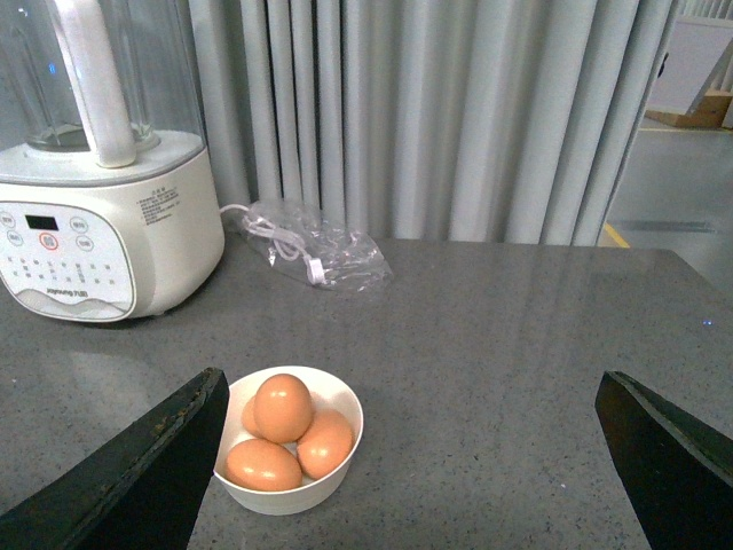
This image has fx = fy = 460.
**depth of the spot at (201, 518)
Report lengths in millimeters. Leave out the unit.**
320

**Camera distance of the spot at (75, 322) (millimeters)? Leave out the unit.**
518

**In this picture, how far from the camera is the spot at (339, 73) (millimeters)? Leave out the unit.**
600

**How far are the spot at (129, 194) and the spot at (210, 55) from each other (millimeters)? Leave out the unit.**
270

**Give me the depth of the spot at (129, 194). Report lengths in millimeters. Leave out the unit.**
432

